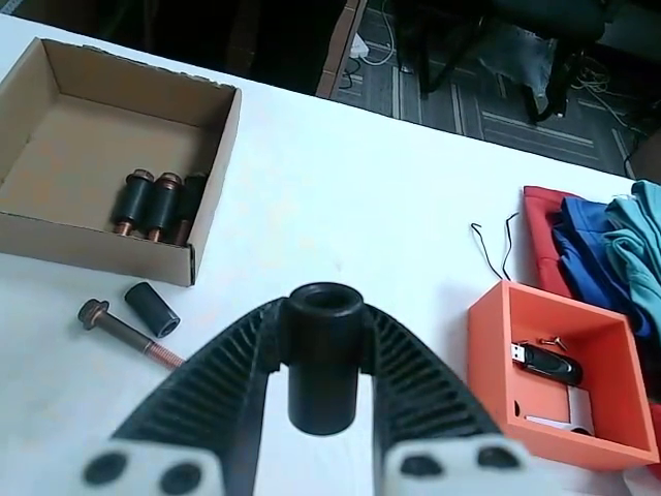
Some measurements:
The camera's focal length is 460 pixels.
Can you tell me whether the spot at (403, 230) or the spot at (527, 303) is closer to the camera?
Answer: The spot at (527, 303)
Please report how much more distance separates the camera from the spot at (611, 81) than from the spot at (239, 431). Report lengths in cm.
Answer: 182.4 cm
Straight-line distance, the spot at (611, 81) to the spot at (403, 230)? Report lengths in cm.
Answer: 196.9 cm
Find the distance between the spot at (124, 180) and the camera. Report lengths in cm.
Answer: 35.1 cm
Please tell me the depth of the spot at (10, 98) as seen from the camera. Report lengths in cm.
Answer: 31.7 cm
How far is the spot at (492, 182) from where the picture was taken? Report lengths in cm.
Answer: 44.9 cm
